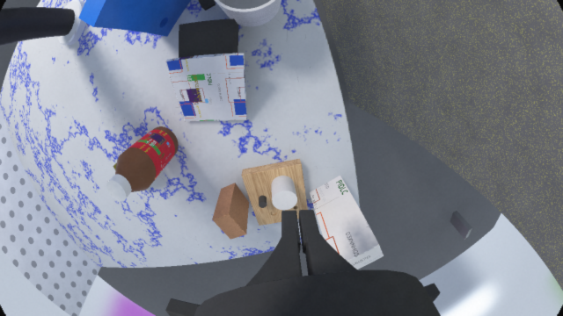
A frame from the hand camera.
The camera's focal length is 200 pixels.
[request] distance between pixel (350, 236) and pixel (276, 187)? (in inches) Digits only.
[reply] 5.0
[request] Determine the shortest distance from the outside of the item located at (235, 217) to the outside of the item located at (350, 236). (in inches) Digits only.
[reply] 4.4
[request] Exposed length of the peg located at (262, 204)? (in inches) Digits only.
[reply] 0.7
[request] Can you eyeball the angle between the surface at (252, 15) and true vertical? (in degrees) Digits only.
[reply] 0
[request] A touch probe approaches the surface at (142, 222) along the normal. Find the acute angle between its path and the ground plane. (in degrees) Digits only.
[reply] 90
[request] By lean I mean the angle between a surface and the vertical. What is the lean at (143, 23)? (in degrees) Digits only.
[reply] 0
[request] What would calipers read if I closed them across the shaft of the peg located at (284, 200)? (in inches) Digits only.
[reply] 1.5
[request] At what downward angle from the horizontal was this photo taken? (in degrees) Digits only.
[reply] 62
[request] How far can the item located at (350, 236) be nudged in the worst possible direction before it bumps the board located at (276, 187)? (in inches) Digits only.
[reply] 0.3
